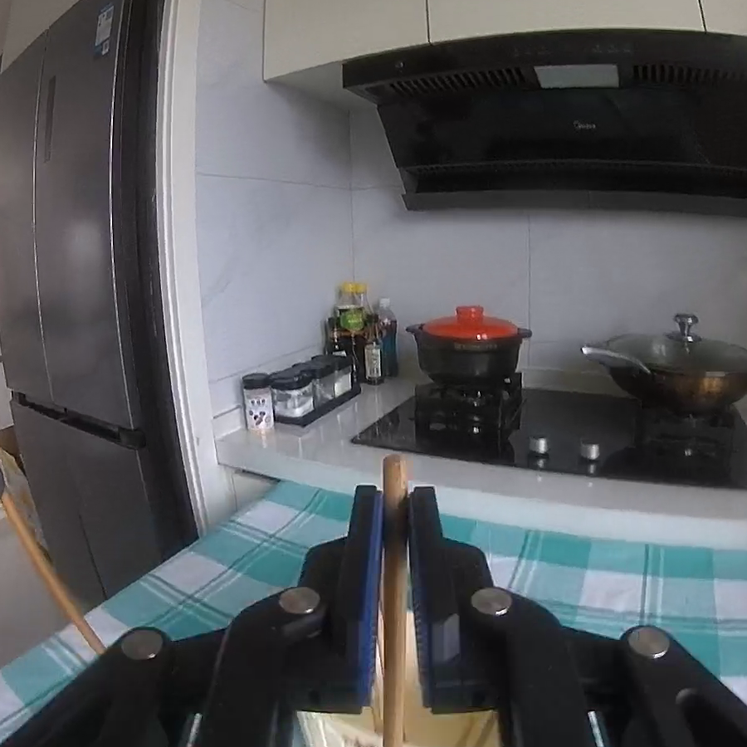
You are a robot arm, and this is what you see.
Input: Roughly how far is the fridge located at x=102, y=462 from the pot located at x=471, y=346 in the actual scene (inches)? No need to be exact. Spell it out.
Output: Thirty-six inches
Input: The pot located at x=471, y=346 width (inches)? No need to be exact. Spell it out.
Output: Eight inches
Input: Depth of the fridge from the viewer (inches)? No need to be exact. Spell it out.
Output: Forty-three inches
